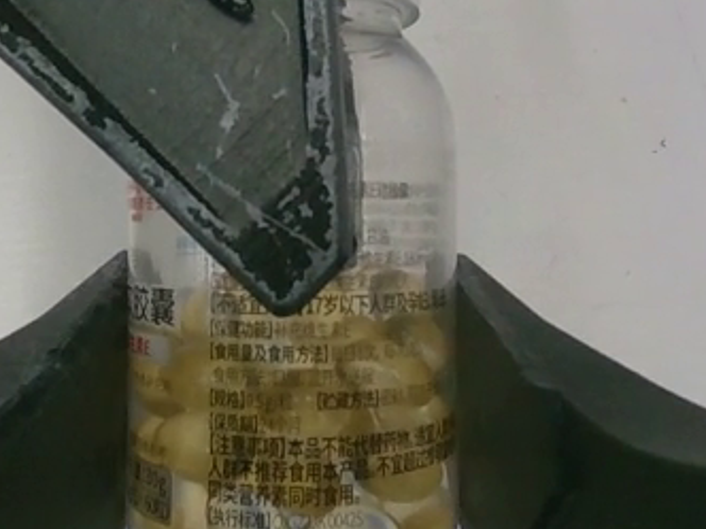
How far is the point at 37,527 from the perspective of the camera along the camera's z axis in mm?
85

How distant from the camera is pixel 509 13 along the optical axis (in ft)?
1.358

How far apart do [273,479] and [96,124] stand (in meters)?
0.052

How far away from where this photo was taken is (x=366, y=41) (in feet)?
0.396

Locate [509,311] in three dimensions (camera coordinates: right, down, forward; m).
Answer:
(0.021, 0.006, 0.118)

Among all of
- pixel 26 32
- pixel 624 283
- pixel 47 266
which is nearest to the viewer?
pixel 26 32

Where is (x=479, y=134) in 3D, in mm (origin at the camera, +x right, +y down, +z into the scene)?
(59, -61, 386)

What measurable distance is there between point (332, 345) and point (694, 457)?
0.057 meters

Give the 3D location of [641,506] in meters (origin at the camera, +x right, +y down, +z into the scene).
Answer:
(0.021, 0.018, 0.064)

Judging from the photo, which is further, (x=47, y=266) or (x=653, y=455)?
(x=47, y=266)

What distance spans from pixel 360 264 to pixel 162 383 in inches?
1.27

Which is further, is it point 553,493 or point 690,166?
point 690,166

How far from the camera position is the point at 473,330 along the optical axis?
0.121 metres

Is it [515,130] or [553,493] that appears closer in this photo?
[553,493]

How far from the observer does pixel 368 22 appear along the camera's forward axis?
121 mm

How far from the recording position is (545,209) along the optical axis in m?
0.381

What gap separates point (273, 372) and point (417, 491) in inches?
1.06

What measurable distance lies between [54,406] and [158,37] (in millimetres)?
43

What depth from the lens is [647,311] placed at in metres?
0.376

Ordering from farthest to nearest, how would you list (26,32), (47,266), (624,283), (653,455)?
(624,283)
(47,266)
(26,32)
(653,455)

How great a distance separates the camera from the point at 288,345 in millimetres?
113

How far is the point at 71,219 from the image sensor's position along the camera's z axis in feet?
1.080
